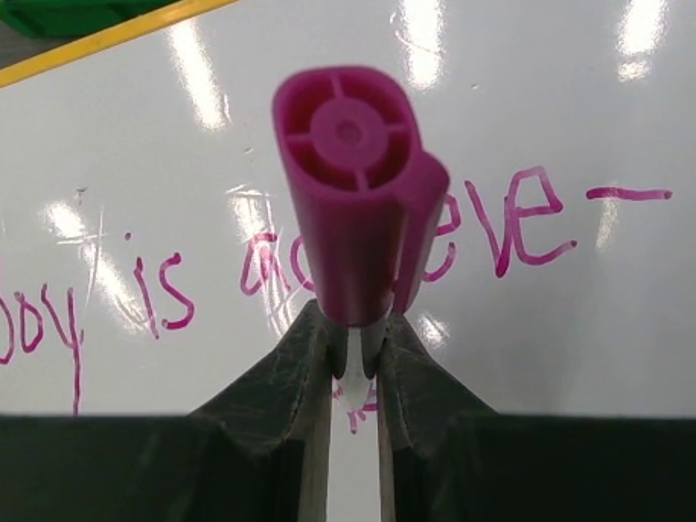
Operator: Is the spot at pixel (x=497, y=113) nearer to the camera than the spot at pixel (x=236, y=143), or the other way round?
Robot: The closer one is the spot at pixel (x=497, y=113).
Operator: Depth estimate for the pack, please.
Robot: I can't find the pack in this picture.
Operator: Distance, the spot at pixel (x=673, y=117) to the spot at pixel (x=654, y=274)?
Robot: That's roughly 4.2cm.
